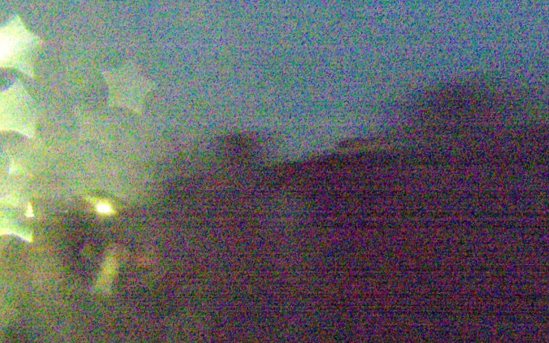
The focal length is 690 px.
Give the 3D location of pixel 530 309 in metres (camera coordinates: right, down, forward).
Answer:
(2.37, 1.23, 6.14)

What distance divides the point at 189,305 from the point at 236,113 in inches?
104

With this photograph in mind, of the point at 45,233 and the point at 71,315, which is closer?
the point at 71,315

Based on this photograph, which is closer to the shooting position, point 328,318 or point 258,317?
point 328,318

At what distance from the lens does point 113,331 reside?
1158 centimetres

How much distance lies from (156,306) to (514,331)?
550cm

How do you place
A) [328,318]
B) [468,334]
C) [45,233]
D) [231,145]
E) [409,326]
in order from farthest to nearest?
[45,233]
[231,145]
[328,318]
[409,326]
[468,334]

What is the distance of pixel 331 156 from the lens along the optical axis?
8108 millimetres

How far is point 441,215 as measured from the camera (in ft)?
22.8

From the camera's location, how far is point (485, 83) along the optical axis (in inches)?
270

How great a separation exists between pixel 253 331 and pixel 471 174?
3.65m

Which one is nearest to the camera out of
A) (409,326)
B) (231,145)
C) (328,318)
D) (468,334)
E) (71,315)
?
(468,334)

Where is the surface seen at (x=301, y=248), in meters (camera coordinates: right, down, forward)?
(0.33, 0.91, 8.34)

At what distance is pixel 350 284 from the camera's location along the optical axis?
7.73m

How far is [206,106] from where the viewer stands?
31.1 feet

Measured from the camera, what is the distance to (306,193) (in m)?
8.34

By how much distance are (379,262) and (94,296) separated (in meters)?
5.42

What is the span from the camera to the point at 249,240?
354 inches

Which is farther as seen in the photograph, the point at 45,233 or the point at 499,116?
the point at 45,233

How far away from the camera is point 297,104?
9.73 m

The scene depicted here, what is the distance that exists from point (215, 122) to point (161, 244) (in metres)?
2.02

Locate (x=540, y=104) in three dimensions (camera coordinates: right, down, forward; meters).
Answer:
(2.50, -0.61, 6.38)

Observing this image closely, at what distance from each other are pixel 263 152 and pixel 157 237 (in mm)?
2394
